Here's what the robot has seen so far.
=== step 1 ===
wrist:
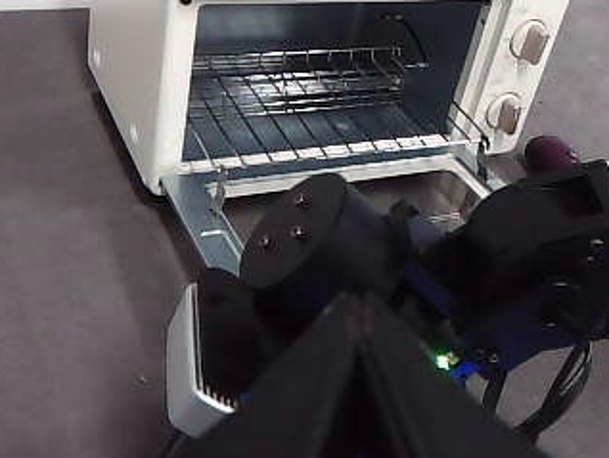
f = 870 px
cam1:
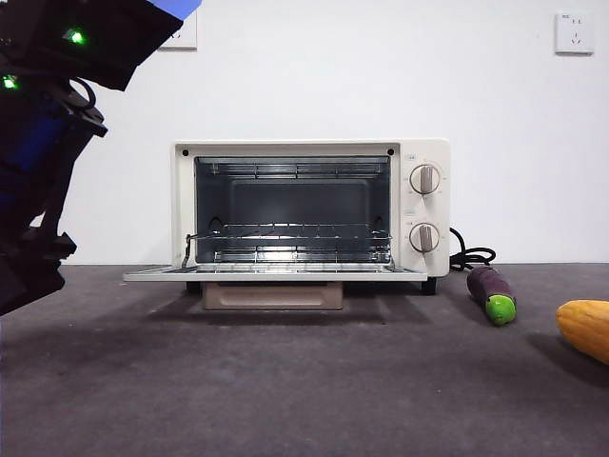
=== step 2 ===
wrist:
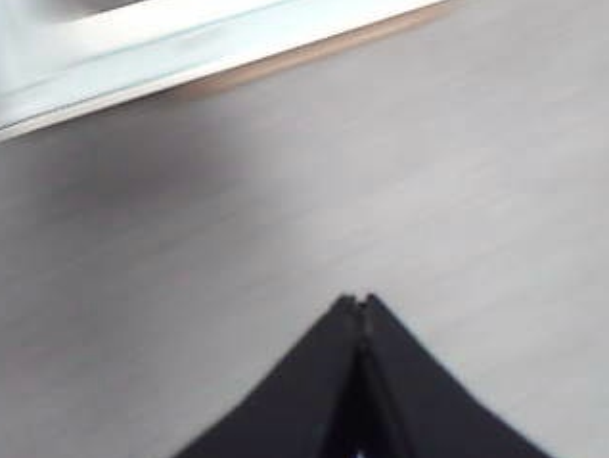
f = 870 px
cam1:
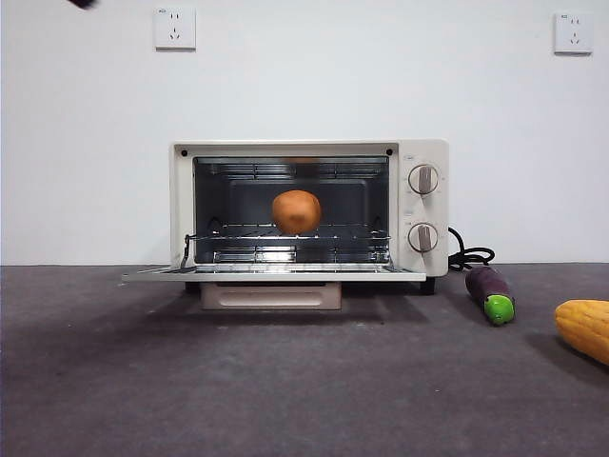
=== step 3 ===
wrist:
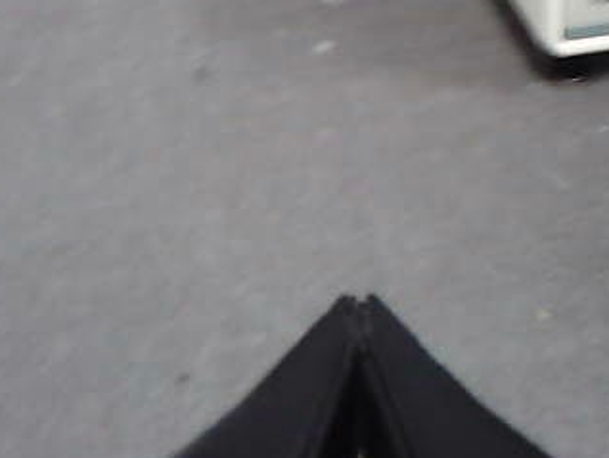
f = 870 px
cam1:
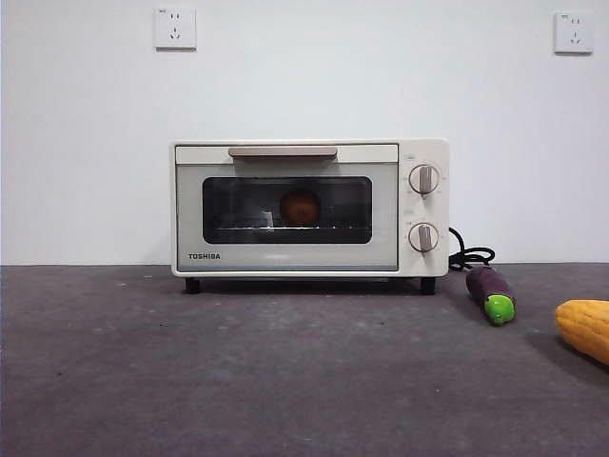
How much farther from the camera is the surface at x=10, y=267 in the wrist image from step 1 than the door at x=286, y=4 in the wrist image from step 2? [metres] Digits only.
0.263
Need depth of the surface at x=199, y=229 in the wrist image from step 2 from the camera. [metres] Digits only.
0.385
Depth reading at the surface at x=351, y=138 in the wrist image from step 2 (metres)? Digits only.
0.407
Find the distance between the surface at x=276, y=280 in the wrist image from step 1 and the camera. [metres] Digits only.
0.409
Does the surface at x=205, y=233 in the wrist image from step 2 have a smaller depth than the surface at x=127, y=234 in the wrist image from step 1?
yes
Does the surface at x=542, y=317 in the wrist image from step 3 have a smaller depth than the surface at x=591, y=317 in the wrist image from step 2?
yes
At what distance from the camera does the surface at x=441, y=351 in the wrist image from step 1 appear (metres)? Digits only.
0.430
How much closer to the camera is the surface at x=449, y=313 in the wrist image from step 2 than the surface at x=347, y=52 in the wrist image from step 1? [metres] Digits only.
0.500
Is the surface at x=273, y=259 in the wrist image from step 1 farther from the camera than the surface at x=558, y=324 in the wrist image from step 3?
yes
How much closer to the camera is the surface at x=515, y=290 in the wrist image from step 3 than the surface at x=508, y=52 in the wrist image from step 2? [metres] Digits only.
0.098
